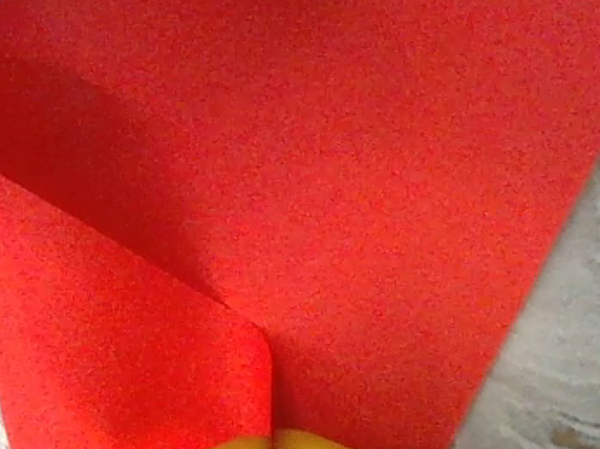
What is the distance between the camera and the surface at x=137, y=99, in millimetres? Return JSON.
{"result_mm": 106}
What's the distance from my viewpoint to the surface at x=348, y=87, in millimetres? Return JSON.
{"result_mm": 90}
Out of the surface at x=573, y=76 and the surface at x=83, y=284, which is closer in? Return JSON.
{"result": "surface at x=573, y=76"}
